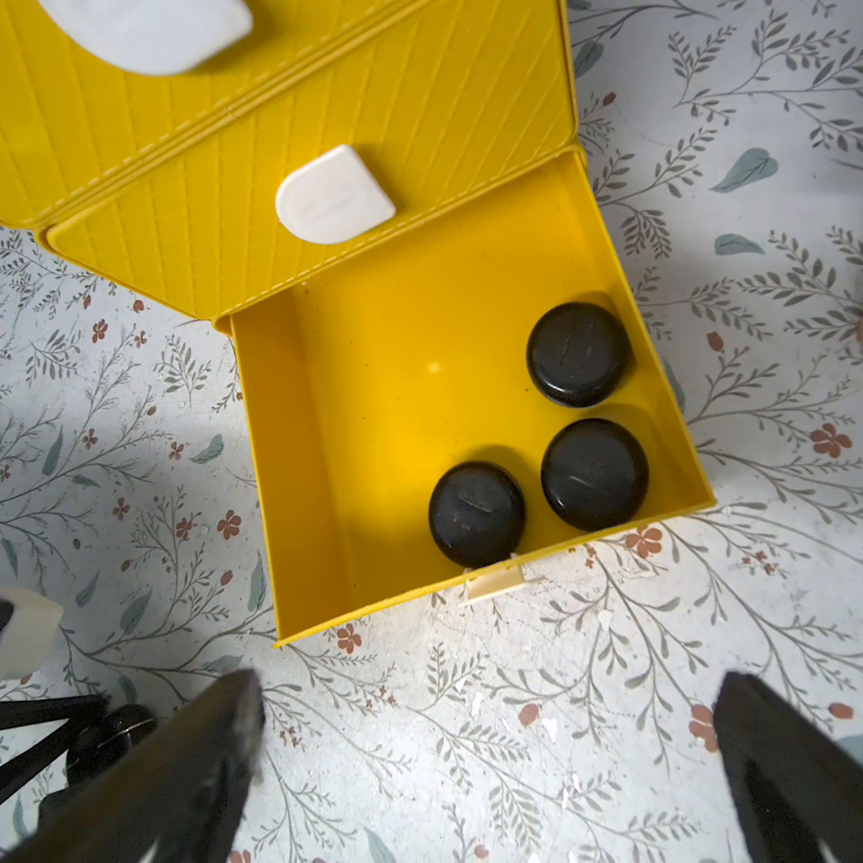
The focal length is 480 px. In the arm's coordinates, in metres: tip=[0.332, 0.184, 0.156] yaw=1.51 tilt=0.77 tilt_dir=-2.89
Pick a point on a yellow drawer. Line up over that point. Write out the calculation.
Yellow drawer: pixel (449, 103)
Going straight down, the gripper lands at: (584, 617)
Gap right in the image ~ -0.022 m
Gap up in the image ~ 0.163 m
Image right, in the arm's axes = (cos(yaw), sin(yaw)) = (cos(1.51), sin(1.51)) = (0.061, 0.998)
Image up, in the arm's axes = (-sin(yaw), cos(yaw)) = (-0.998, 0.061)
Move = gap right * image right + gap up * image up = -0.022 * (0.061, 0.998) + 0.163 * (-0.998, 0.061) = (-0.164, -0.012) m
New position = tip + move = (0.332, 0.184) + (-0.164, -0.012) = (0.168, 0.172) m
Length of the move = sqrt((-0.164)**2 + (-0.012)**2) = 0.164 m
Lined up before moving (within 0.02 m)? 0.164 >= 0.02, so no
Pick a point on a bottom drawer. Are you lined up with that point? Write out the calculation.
Bottom drawer: pixel (387, 385)
Going straight down, the gripper lands at: (584, 617)
Gap right in the image ~ -0.107 m
Gap up in the image ~ 0.118 m
Image right, in the arm's axes = (cos(yaw), sin(yaw)) = (cos(1.51), sin(1.51)) = (0.061, 0.998)
Image up, in the arm's axes = (-sin(yaw), cos(yaw)) = (-0.998, 0.061)
Move = gap right * image right + gap up * image up = -0.107 * (0.061, 0.998) + 0.118 * (-0.998, 0.061) = (-0.124, -0.100) m
New position = tip + move = (0.332, 0.184) + (-0.124, -0.100) = (0.208, 0.084) m
Length of the move = sqrt((-0.124)**2 + (-0.100)**2) = 0.159 m
Lined up (within 0.02 m)? 0.159 >= 0.02, so no
